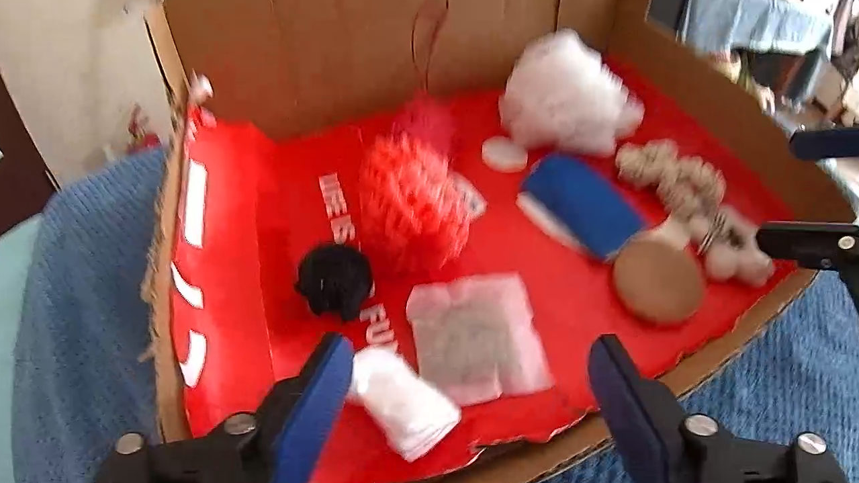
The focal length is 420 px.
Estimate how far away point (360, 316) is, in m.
0.20
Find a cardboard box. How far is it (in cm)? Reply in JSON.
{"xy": [297, 45], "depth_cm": 23.5}
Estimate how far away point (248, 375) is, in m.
0.15
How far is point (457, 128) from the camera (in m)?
0.30
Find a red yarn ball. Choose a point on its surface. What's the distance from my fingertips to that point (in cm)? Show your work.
Where the fingertips would meet: at (466, 341), depth ≈ 13.1 cm
Red yarn ball: at (413, 212), depth ≈ 17.1 cm
Ahead = object depth - fingertip depth = 17.1 - 13.1 = 4.0 cm
Right of the fingertips ≈ -2.2 cm
Down from the fingertips ≈ -4.3 cm
Total distance = √(ahead² + right² + down²) = √(4.0² + (-2.2)² + (-4.3)²) = 6.3 cm
